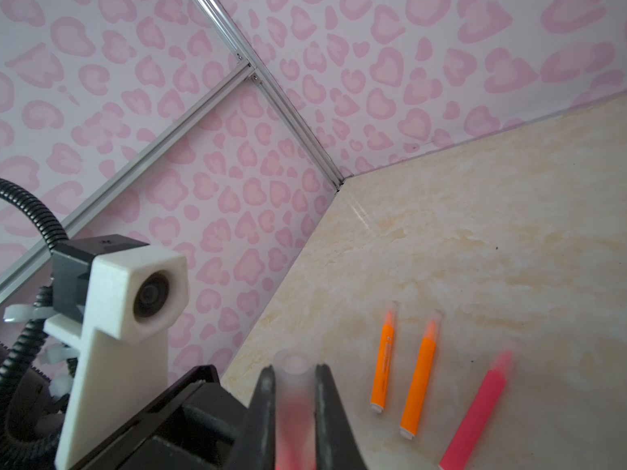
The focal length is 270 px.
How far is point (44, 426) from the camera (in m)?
0.15
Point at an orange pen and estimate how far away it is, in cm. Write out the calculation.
Position in the image: (388, 332)
Edge pixels: (376, 412), (392, 301)
Apparent size = √((392 - 376)² + (412 - 301)²) = 112 px
True size ≈ 13.9 cm
Depth = focal length · true size / apparent size = 270 · 13.9 / 112 = 33.5 cm
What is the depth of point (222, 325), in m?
0.67
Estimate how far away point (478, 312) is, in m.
0.31
